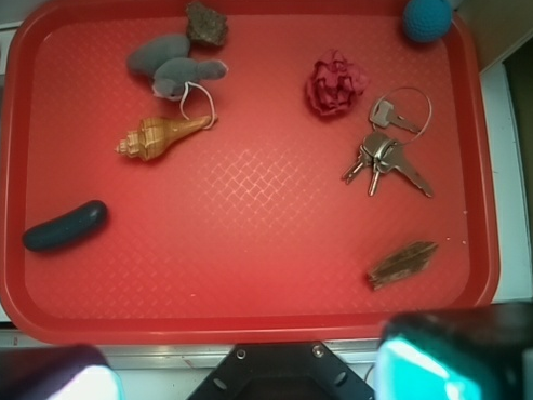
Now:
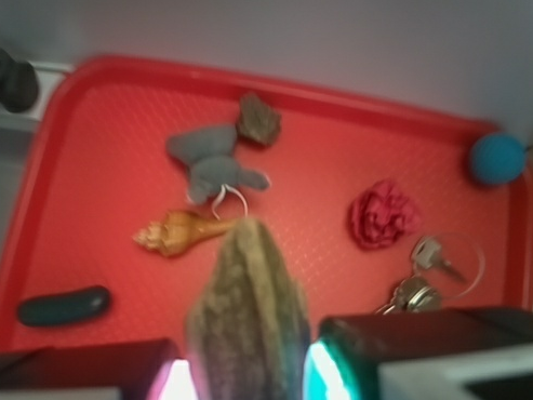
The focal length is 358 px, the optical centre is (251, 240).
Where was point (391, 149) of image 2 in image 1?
[332, 30]
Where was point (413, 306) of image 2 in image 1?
[379, 159]
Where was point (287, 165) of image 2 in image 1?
[240, 62]
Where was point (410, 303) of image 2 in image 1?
[375, 157]
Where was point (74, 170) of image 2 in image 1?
[47, 108]
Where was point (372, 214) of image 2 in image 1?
[321, 79]
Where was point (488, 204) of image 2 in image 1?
[429, 62]
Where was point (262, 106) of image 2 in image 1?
[206, 10]
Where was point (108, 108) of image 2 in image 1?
[66, 47]
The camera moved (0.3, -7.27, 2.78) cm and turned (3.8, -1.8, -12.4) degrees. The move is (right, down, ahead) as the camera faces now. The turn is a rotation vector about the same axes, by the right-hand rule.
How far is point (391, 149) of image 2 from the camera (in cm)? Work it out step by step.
Same point in image 1: (332, 30)
Lens distortion: too large to triangulate
Depth ≈ 29.5 cm
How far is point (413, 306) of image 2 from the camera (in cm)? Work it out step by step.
Same point in image 1: (379, 159)
Lens distortion: small
With the camera's turn undone = (379, 159) rotated by (-3.8, 1.8, 12.4) degrees = (402, 213)
Shift in y = 213 - 306 = -93 px
Pixels from centre = 213 - 240 = -27 px
Depth = (focal length * move down - pixels from centre * move ahead) / shift = (358 * (-7.27) - (-27) * 2.78) / (-93) = (-2602.66 - (-75.06)) / (-93) = -2527.6 / (-93) = 27.2 cm
